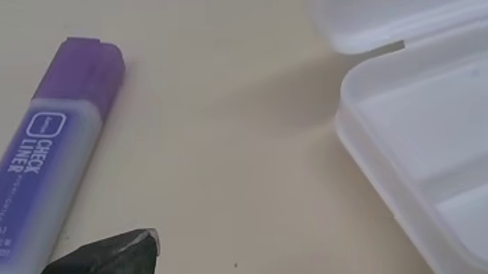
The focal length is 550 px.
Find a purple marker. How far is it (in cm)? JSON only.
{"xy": [2, 251], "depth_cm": 15.6}
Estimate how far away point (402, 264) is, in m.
0.164
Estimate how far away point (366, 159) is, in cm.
18.8
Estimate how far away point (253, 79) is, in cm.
21.5
